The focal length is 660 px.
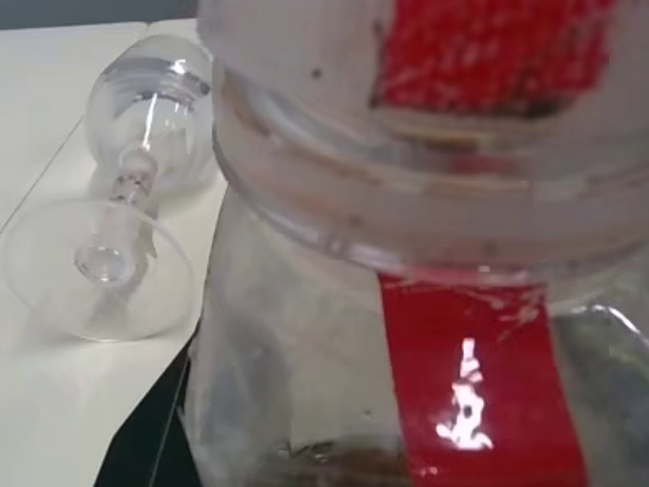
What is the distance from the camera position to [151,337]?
11.27 inches

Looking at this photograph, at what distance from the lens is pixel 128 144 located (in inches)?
13.80

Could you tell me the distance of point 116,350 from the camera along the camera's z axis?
0.28 m

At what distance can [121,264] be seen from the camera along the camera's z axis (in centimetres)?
30.1

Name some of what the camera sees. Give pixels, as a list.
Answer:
- wine glass (138,159)

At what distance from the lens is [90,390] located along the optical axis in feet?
0.88

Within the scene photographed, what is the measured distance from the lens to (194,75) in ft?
1.19

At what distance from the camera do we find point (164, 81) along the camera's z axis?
351mm
